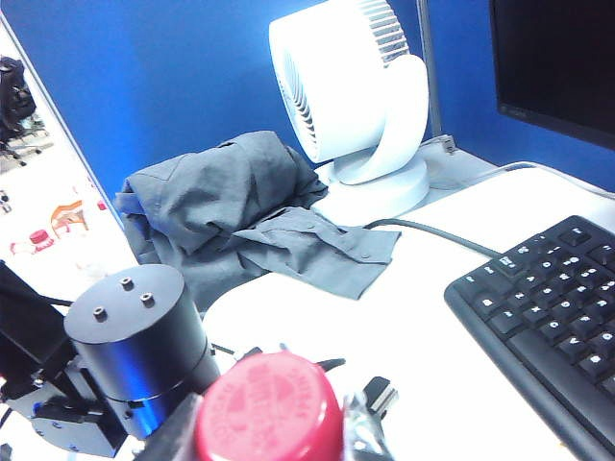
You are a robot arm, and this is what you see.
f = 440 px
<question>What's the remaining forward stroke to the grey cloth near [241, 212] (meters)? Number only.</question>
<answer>0.395</answer>
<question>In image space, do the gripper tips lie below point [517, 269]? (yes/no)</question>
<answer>yes</answer>
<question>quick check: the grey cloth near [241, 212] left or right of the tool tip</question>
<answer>left</answer>
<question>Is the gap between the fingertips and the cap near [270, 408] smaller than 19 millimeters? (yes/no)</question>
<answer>yes</answer>
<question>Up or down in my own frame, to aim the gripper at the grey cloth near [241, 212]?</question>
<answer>down</answer>
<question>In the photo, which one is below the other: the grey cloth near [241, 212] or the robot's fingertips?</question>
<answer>the robot's fingertips</answer>
